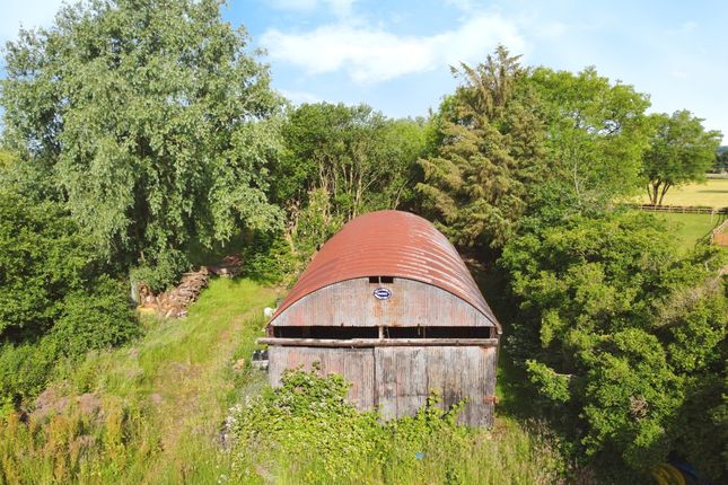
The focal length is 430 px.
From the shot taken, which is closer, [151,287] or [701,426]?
[701,426]

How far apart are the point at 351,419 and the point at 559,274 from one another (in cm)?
767

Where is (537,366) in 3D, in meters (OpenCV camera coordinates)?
(4.18, 2.97, 10.37)

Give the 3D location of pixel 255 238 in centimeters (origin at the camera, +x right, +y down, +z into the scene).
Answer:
(-624, -23, 2480)

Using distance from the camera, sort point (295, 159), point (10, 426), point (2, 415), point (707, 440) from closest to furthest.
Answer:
point (707, 440)
point (10, 426)
point (2, 415)
point (295, 159)

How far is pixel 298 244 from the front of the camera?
26672mm

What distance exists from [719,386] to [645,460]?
75.1 inches

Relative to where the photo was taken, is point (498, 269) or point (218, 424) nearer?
point (218, 424)

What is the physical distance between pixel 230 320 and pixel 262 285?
4.81 metres

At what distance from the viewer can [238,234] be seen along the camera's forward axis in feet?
98.5

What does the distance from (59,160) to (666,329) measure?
71.6 ft

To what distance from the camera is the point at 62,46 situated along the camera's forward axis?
58.4 ft

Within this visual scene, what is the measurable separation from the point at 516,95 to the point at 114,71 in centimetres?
2218

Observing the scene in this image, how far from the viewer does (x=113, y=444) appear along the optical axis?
29.5 feet

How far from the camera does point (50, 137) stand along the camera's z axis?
61.0 ft

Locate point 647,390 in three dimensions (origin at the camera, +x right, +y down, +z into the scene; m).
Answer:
(5.48, 2.87, 8.33)

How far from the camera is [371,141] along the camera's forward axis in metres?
27.7

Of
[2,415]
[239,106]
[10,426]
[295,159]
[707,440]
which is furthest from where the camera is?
[295,159]

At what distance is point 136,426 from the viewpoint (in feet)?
35.5

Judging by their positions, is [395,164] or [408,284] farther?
[395,164]

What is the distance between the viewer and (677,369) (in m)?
8.49

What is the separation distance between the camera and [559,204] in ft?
62.2

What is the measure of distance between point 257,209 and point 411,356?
1186 cm
